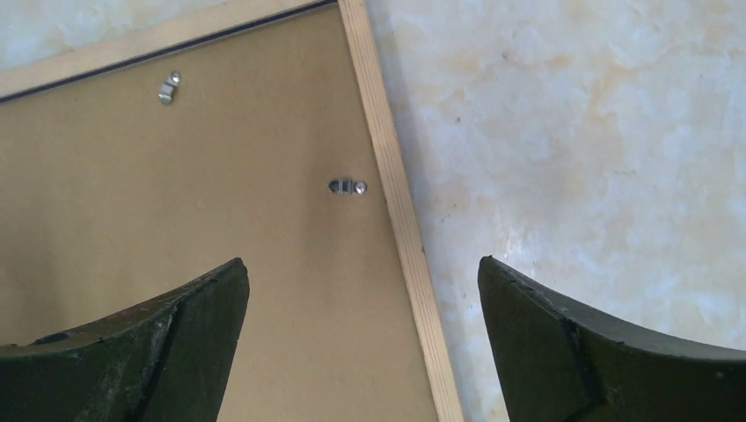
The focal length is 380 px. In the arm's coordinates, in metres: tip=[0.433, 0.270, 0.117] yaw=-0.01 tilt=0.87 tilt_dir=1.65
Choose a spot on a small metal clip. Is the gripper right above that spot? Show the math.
Small metal clip: pixel (169, 85)
Going straight down, the gripper lands at: (380, 247)
Gap right in the picture: about -0.132 m
Gap up in the picture: about 0.100 m
Picture right, in the arm's axes = (cos(yaw), sin(yaw)) = (cos(-0.01), sin(-0.01)) = (1.000, -0.010)
Picture up, in the arm's axes = (-sin(yaw), cos(yaw)) = (0.010, 1.000)
Move = gap right * picture right + gap up * picture up = -0.132 * (1.000, -0.010) + 0.100 * (0.010, 1.000) = (-0.131, 0.101) m
Target = tip + move = (0.433, 0.270) + (-0.131, 0.101) = (0.302, 0.371) m
Distance to move = sqrt((-0.131)^2 + 0.101^2) = 0.165 m
Lined up (within 0.02 m)? 0.165 >= 0.02, so no
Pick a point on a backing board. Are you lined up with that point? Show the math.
Backing board: pixel (154, 189)
Going straight down, the gripper lands at: (380, 247)
Gap right in the picture: about -0.145 m
Gap up in the picture: about 0.036 m
Picture right, in the arm's axes = (cos(yaw), sin(yaw)) = (cos(-0.01), sin(-0.01)) = (1.000, -0.010)
Picture up, in the arm's axes = (-sin(yaw), cos(yaw)) = (0.010, 1.000)
Move = gap right * picture right + gap up * picture up = -0.145 * (1.000, -0.010) + 0.036 * (0.010, 1.000) = (-0.145, 0.037) m
Target = tip + move = (0.433, 0.270) + (-0.145, 0.037) = (0.288, 0.307) m
Distance to move = sqrt((-0.145)^2 + 0.037^2) = 0.150 m
Lined up (within 0.02 m)? 0.150 >= 0.02, so no
